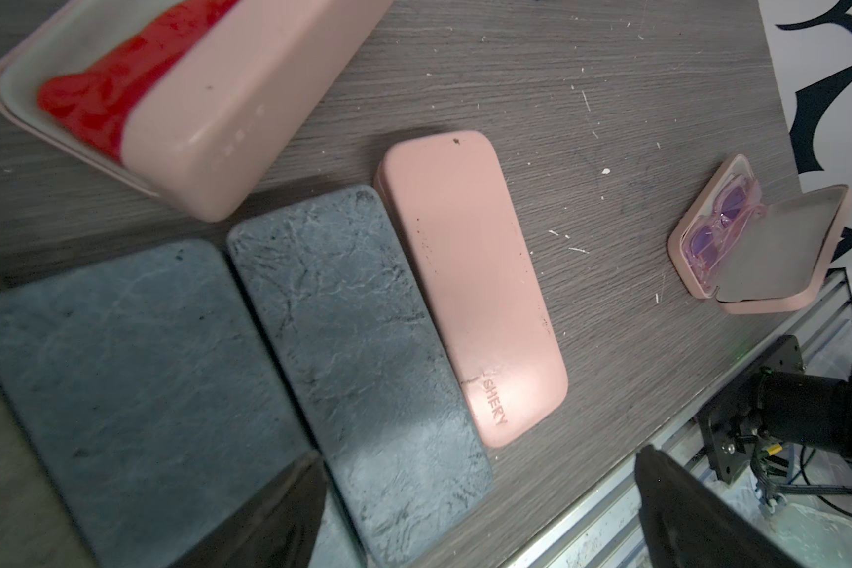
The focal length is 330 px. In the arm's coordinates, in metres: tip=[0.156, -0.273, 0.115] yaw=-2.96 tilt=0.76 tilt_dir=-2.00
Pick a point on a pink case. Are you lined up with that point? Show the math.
Pink case: pixel (439, 183)
Where the gripper would land if lowered straight down: (408, 421)
Offset right in the image ≈ 0.015 m
Offset up in the image ≈ 0.110 m
Image right, in the arm's axes = (cos(yaw), sin(yaw)) = (cos(-2.96), sin(-2.96)) = (-0.984, -0.181)
Image up, in the arm's axes = (-sin(yaw), cos(yaw)) = (0.181, -0.984)
Move = offset right · image right + offset up · image up = 0.015 · (-0.984, -0.181) + 0.110 · (0.181, -0.984) = (0.005, -0.111) m
Target = tip + move = (0.156, -0.273) + (0.005, -0.111) = (0.161, -0.384) m
Length of the move = √(0.005² + (-0.111)²) = 0.111 m
Lined up (within 0.02 m)? 0.111 ≥ 0.02, so no
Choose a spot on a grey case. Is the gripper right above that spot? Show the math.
Grey case: pixel (327, 278)
Where the gripper would land if lowered straight down: (408, 421)
Offset right in the image ≈ -0.037 m
Offset up in the image ≈ 0.060 m
Image right, in the arm's axes = (cos(yaw), sin(yaw)) = (cos(-2.96), sin(-2.96)) = (-0.984, -0.181)
Image up, in the arm's axes = (-sin(yaw), cos(yaw)) = (0.181, -0.984)
Move = offset right · image right + offset up · image up = -0.037 · (-0.984, -0.181) + 0.060 · (0.181, -0.984) = (0.047, -0.052) m
Target = tip + move = (0.156, -0.273) + (0.047, -0.052) = (0.203, -0.325) m
Length of the move = √(0.047² + (-0.052)²) = 0.070 m
Lined up (within 0.02 m)? 0.070 ≥ 0.02, so no
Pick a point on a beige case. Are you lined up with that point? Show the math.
Beige case: pixel (212, 126)
Where the gripper would land if lowered straight down: (408, 421)
Offset right in the image ≈ -0.071 m
Offset up in the image ≈ 0.090 m
Image right, in the arm's axes = (cos(yaw), sin(yaw)) = (cos(-2.96), sin(-2.96)) = (-0.984, -0.181)
Image up, in the arm's axes = (-sin(yaw), cos(yaw)) = (0.181, -0.984)
Move = offset right · image right + offset up · image up = -0.071 · (-0.984, -0.181) + 0.090 · (0.181, -0.984) = (0.086, -0.076) m
Target = tip + move = (0.156, -0.273) + (0.086, -0.076) = (0.242, -0.349) m
Length of the move = √(0.086² + (-0.076)²) = 0.115 m
Lined up (within 0.02 m)? 0.115 ≥ 0.02, so no
